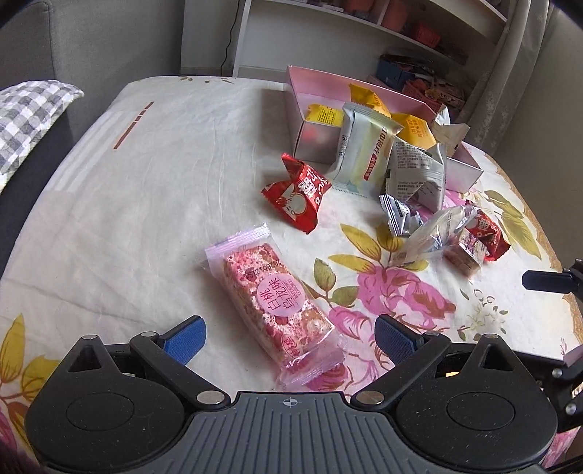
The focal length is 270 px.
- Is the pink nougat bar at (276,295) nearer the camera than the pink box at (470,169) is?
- Yep.
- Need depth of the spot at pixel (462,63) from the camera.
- From the lens, the spot at pixel (462,63) is about 82.1 cm away.
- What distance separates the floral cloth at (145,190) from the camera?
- The floral cloth at (145,190) appears at a camera distance of 20.4 cm.
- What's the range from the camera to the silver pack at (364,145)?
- Along the camera's viewing axis, the silver pack at (364,145) is 23.4 cm out.
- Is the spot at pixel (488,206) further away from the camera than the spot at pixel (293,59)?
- Nope.
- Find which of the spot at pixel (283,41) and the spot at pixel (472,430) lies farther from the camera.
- Between the spot at pixel (472,430) and the spot at pixel (283,41), the one that lies farther from the camera is the spot at pixel (283,41).
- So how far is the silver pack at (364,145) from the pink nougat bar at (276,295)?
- A string stretched from the silver pack at (364,145) to the pink nougat bar at (276,295) would measure 16.8 cm.
